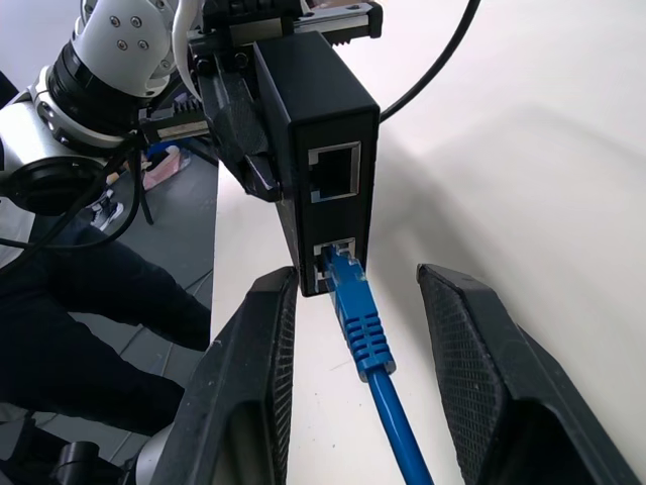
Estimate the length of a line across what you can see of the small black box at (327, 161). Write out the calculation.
True span ≈ 6.1 cm
Opposite edges: (308, 33), (341, 245)
Apparent span = √((341 − 308)² + (245 − 33)²) = 215 px
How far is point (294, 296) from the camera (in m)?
0.09
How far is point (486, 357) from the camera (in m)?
0.06
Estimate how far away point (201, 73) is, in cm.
13.5
